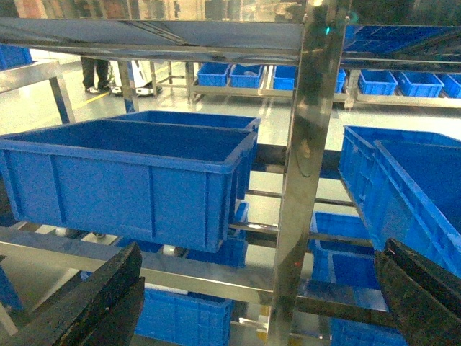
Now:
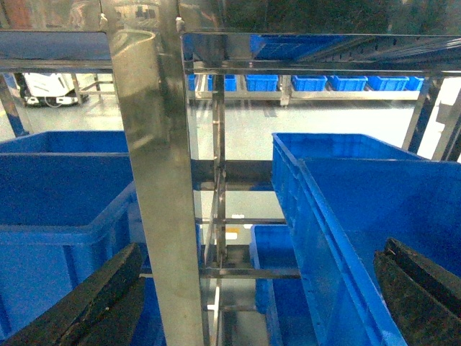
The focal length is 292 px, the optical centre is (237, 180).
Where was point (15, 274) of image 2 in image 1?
[168, 192]
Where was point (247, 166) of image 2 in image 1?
hidden
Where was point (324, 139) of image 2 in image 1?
[395, 134]
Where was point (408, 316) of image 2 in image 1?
on the gripper
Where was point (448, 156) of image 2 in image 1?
out of view
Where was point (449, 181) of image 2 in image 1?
out of view
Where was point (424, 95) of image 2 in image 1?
out of view
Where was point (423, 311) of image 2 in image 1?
on the gripper
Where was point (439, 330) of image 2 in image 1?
on the gripper
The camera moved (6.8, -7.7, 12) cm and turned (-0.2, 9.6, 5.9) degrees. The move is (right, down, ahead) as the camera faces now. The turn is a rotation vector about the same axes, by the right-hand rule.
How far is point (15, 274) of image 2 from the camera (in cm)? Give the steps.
In image 1: (168, 192)
Lens distortion: small
With the camera's turn undone = (168, 192) rotated by (0.2, -9.6, -5.9) degrees = (115, 202)
Disparity in x = 115 − 15 = 100 px
Pixels from centre = 115 − 237 = -122 px
Depth = (focal length × move right − pixels from centre × move ahead) ÷ disparity = (292 × 6.8 − (-122) × 12) ÷ 100 = (1985.6 − (-1464)) ÷ 100 = 3449.6 ÷ 100 = 34.5 cm
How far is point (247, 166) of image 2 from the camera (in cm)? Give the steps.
In image 1: hidden, so can't triangulate
Estimated depth ≈ 101.5 cm
